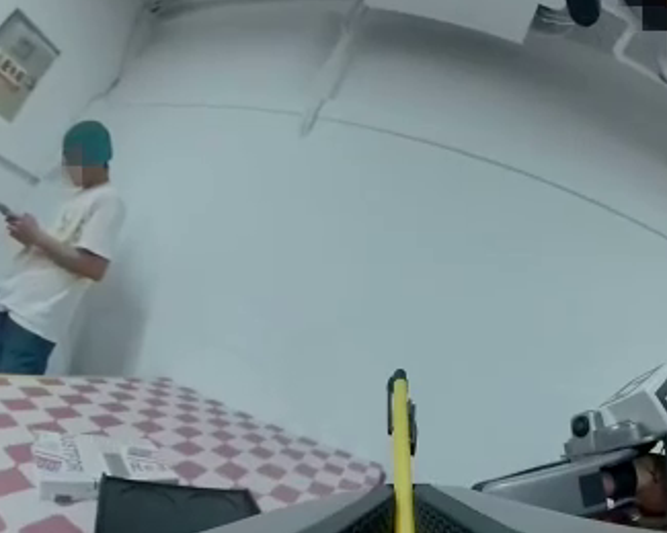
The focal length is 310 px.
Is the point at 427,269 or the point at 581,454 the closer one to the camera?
the point at 581,454

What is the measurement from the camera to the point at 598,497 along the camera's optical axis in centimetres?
9.7

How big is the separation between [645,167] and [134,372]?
271.9 centimetres

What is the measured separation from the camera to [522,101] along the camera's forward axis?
52.88 inches

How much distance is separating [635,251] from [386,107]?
4.434 feet

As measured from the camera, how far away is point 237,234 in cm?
142.2

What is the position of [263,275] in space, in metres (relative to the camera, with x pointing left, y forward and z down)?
(0.294, 1.326, 0.035)

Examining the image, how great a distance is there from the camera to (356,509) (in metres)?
0.075

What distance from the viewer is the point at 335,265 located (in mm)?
1266

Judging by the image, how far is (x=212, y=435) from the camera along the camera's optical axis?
2.745 ft

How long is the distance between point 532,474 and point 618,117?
79.34 inches

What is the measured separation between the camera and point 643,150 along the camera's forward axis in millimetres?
1123

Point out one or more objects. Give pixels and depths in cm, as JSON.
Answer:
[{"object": "pen", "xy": [403, 490], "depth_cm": 8.8}]

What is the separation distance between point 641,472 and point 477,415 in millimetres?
1009

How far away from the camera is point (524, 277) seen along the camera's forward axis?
1076mm

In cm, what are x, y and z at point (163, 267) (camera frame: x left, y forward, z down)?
(82.1, 147.0, -1.6)

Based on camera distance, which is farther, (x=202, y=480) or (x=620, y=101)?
(x=620, y=101)

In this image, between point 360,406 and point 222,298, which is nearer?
point 360,406
